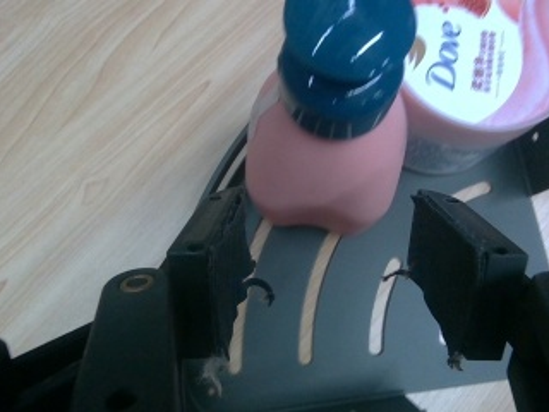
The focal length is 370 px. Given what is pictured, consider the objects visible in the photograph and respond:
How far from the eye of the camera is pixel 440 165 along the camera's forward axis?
0.212m

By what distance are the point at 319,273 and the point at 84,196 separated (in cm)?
15.5

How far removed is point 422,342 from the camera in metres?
0.209

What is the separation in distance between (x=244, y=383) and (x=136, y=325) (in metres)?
0.169

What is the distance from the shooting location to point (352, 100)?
10.5 cm

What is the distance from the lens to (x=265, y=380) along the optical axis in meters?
0.210

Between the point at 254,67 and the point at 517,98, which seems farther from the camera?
the point at 254,67

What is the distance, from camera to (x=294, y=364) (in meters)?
0.211

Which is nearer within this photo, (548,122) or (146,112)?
(548,122)

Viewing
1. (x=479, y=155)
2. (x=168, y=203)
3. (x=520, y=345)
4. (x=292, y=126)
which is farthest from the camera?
(x=168, y=203)

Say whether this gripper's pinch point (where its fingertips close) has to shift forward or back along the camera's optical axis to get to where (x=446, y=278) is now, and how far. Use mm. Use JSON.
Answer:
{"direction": "back", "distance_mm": 27}

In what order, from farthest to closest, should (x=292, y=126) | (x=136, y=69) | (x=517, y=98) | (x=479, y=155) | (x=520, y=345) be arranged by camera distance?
(x=136, y=69)
(x=479, y=155)
(x=517, y=98)
(x=292, y=126)
(x=520, y=345)

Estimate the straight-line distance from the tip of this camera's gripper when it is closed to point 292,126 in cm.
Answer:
3.8

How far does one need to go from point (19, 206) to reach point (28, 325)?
0.073m

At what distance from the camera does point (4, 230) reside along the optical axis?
0.787ft

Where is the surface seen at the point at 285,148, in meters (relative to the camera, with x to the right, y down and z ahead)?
(0.004, -0.021, 0.133)

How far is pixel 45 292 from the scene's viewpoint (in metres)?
0.230

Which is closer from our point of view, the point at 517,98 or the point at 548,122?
the point at 517,98

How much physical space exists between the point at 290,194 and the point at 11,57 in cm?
24.4

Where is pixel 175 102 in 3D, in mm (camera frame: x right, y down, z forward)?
(-66, -69, 253)

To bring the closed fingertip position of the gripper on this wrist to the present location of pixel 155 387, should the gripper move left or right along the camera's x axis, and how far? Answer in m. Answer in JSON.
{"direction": "left", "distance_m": 0.032}

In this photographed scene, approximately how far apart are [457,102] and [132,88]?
20.4 cm

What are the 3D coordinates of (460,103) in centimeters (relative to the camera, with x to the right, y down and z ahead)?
(8.5, -4.7, 16.5)

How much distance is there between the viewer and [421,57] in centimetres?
17.0

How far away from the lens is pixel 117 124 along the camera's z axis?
0.826ft

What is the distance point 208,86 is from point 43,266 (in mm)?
153

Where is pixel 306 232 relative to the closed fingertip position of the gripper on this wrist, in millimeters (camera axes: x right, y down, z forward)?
(4, 9, 115)
